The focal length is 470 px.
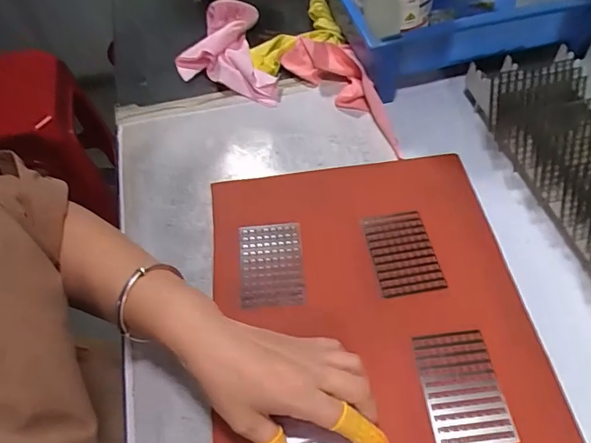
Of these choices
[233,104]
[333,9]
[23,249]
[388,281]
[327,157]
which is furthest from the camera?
[333,9]

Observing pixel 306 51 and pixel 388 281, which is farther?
pixel 306 51

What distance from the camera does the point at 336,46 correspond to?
23.39 inches

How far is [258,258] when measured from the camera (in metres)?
0.440

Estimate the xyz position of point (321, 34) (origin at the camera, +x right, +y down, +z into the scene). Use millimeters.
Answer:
(35, -251, 636)

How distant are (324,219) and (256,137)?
0.145 metres

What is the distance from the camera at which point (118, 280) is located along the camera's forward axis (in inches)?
14.12

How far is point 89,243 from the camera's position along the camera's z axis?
0.366 m

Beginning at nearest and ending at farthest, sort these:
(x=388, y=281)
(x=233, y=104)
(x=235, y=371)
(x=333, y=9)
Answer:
(x=235, y=371) < (x=388, y=281) < (x=233, y=104) < (x=333, y=9)

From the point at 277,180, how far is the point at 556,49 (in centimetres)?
36.4

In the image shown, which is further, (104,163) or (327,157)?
(104,163)

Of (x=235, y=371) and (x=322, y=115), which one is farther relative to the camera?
(x=322, y=115)

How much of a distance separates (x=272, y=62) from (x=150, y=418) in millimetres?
444

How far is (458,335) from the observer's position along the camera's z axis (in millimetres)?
383

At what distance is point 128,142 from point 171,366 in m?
0.283

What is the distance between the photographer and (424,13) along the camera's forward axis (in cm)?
50.7

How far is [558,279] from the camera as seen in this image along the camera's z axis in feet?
1.382

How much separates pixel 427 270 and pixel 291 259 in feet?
0.401

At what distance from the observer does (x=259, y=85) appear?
0.583 metres

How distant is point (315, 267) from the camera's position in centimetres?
44.7

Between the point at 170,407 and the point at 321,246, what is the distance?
0.624 ft

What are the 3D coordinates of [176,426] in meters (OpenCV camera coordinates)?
(-0.091, 0.156, 0.359)

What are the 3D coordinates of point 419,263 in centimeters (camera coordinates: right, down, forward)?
(11.1, 3.7, 42.5)
